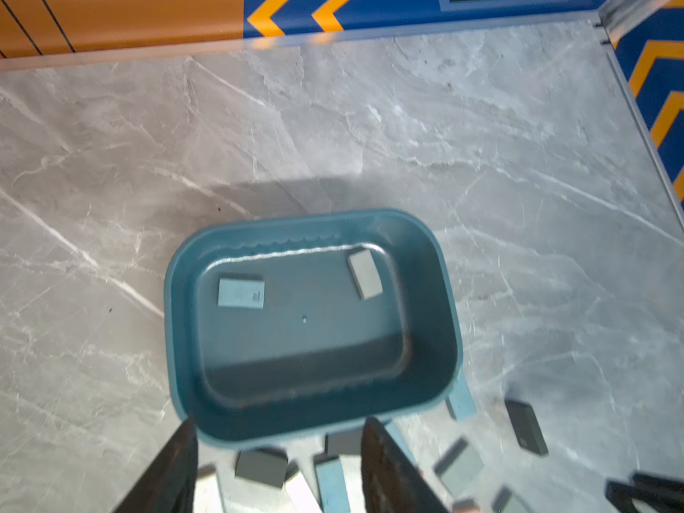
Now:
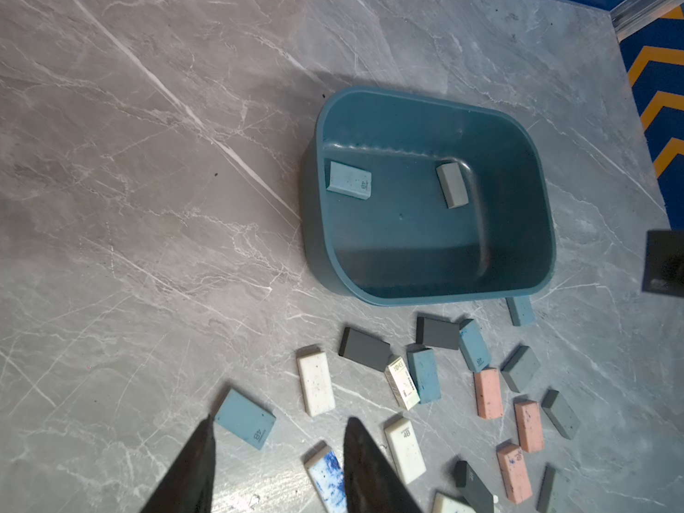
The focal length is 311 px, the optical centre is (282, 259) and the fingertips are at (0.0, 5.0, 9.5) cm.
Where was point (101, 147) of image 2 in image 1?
[9, 305]
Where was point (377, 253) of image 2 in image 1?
[276, 363]
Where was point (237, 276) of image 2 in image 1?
[130, 405]
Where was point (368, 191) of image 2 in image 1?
[260, 302]
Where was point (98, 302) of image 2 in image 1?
[5, 445]
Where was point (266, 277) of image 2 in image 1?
[159, 402]
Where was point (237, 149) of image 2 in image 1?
[131, 281]
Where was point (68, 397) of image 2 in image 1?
out of view
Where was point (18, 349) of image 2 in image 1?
out of view
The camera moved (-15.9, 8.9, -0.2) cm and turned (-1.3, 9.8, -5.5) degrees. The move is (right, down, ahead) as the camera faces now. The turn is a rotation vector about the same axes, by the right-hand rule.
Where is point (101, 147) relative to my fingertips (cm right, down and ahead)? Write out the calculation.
Same point in image 1: (9, 305)
Lens distortion: small
Without the rotation = (9, 305) rotated by (1.3, -9.8, 5.5) degrees = (-106, 272)
Shift in x = -106 − 101 = -207 px
Pixels from centre = -106 − 282 = -388 px
Depth = (focal length × move right − pixels from centre × move ahead) / shift = (311 × (-15.9) − (-388) × (-0.2)) / (-207) = (-4944.9 − 77.6) / (-207) = -5022.5 / (-207) = 24.3 cm
Right of the camera ≈ -14.1 cm
Down from the camera ≈ -8.2 cm
From the fingertips = (right, down, depth) − fingertips = (-14.1, -8.2, 24.3) − (0.0, 5.0, 9.5) = (-14.1, -13.2, 14.8) cm
Between the fingers? no
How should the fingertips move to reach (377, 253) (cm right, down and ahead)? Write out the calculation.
Same point in image 1: (276, 363)
Lens distortion: small
Without the rotation = (276, 363) rotated by (1.3, -9.8, 5.5) degrees = (213, 354)
Shift in x = 213 − 377 = -164 px
Pixels from centre = 213 − 282 = -69 px
Depth = (focal length × move right − pixels from centre × move ahead) / shift = (311 × (-15.9) − (-69) × (-0.2)) / (-164) = (-4944.9 − 13.8) / (-164) = -4958.7 / (-164) = 30.2 cm
Right of the camera = (x − centre x) × depth / focal length = (377 − 282) × 30.2 / 311 = 9.2 cm
Down from the camera = (y − centre y) × depth / focal length = (253 − 259) × 30.2 / 311 = -0.6 cm
From the fingertips = (right, down, depth) − fingertips = (9.2, -0.6, 30.2) − (0.0, 5.0, 9.5) = (9.2, -5.6, 20.7) cm
Between the fingers? no
